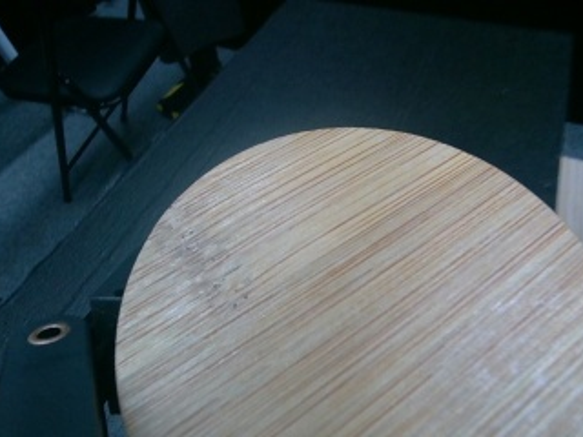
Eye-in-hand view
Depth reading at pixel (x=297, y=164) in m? 0.085 m
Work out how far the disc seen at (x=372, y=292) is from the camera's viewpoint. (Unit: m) 0.069 m
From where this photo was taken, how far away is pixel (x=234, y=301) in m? 0.069 m
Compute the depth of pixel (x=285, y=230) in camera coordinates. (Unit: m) 0.076 m
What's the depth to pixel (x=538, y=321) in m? 0.065 m
